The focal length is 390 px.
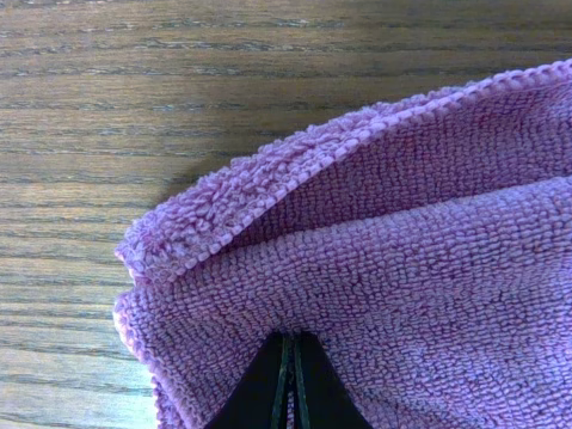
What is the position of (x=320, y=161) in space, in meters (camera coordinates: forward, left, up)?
(0.076, -0.007, 0.010)

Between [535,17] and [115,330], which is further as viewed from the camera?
[115,330]

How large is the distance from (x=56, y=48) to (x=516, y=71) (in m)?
0.108

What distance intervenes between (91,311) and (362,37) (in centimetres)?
9.7

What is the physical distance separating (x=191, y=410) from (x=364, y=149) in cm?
6.8

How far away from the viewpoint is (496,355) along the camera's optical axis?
86 mm

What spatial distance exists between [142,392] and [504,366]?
9.1cm

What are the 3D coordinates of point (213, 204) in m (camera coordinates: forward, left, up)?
(0.079, 0.015, 0.002)

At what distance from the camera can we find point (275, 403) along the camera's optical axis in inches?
2.47

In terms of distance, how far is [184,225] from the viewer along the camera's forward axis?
7.9 centimetres

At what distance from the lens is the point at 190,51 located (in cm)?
9.2

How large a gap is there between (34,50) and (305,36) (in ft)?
0.221

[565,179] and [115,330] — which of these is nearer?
[565,179]

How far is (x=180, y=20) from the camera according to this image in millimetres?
91

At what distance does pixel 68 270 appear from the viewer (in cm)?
10.2

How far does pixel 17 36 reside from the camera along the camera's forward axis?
9.6cm

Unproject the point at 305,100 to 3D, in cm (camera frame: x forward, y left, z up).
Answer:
(9.1, -0.4, 2.7)

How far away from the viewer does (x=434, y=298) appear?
3.27 inches

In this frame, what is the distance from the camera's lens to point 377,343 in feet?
0.286

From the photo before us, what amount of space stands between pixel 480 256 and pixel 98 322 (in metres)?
0.096

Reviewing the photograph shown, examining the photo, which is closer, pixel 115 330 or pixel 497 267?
pixel 497 267
